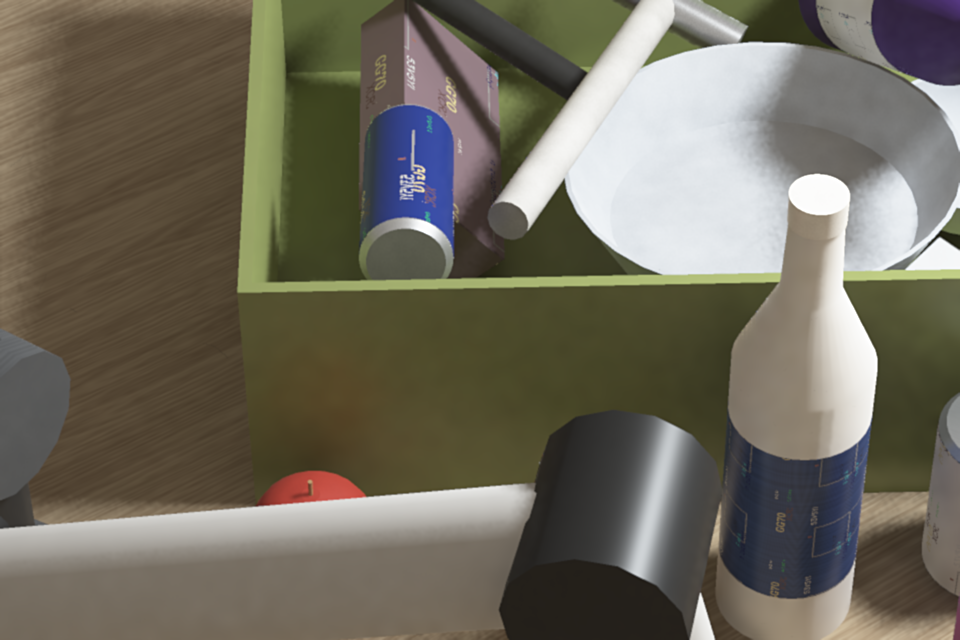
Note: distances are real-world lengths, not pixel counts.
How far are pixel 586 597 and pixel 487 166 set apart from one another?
0.822 metres

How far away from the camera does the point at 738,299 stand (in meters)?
1.675

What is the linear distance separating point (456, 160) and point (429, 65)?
0.248 ft

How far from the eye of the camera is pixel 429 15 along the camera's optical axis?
1.985 meters

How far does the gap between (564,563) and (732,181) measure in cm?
78.3

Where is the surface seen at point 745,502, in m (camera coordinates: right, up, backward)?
(0.142, -0.098, -1.638)

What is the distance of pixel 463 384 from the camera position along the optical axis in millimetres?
1716

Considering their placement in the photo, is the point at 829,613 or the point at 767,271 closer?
the point at 829,613

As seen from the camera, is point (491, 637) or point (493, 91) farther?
point (493, 91)

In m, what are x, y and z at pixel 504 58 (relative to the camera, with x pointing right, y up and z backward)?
(0.015, 0.164, -1.924)

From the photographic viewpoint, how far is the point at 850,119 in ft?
6.264

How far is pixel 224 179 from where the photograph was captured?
1.989m

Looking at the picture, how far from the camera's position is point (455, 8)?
1933mm

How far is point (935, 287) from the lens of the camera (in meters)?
1.671

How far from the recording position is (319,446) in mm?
1748

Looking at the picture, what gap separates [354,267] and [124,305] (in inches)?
5.72

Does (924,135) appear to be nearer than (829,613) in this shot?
No

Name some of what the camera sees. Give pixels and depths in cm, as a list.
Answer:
- can (407, 196): 172.8 cm
- bottle (797, 436): 158.6 cm
